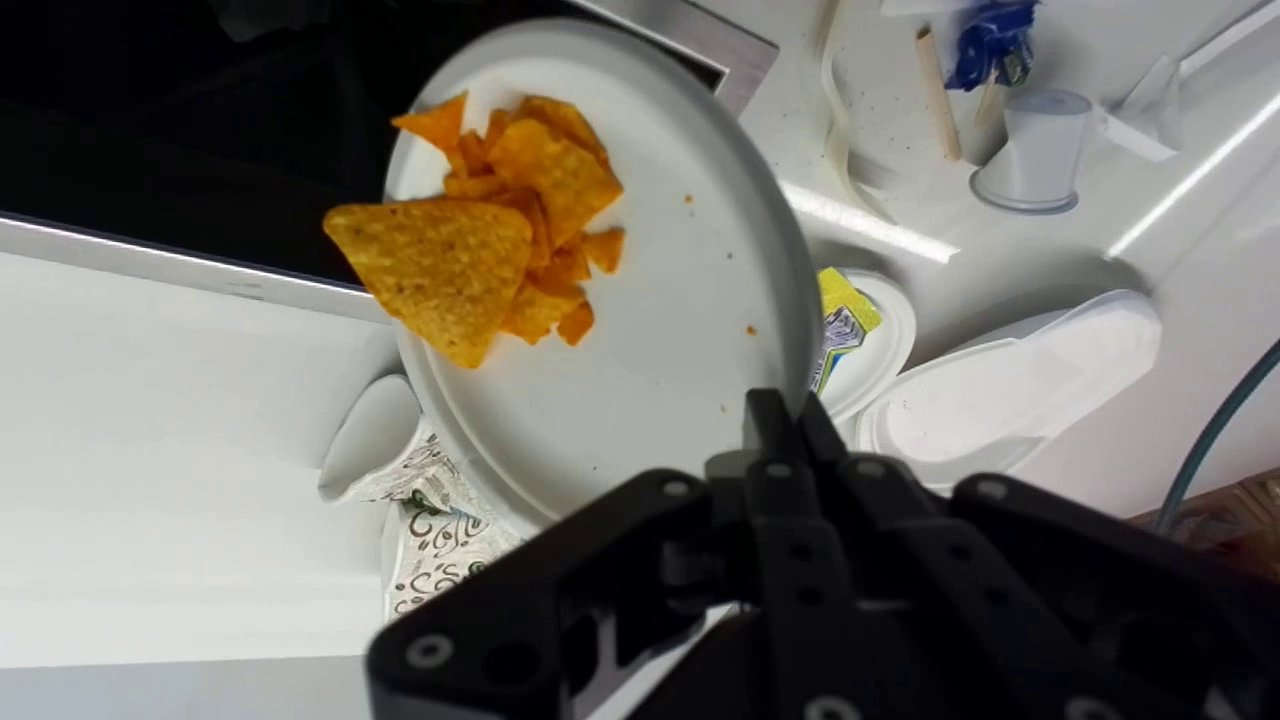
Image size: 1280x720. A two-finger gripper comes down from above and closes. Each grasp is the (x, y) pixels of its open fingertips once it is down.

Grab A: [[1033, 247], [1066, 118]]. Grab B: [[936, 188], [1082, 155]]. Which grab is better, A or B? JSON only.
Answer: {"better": "B", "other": "finger_hits_object"}

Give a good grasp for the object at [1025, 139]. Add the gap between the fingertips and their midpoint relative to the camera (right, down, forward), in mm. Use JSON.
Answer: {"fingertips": [[983, 217], [1063, 48]], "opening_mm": 88, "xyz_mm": [178, -105, 348]}

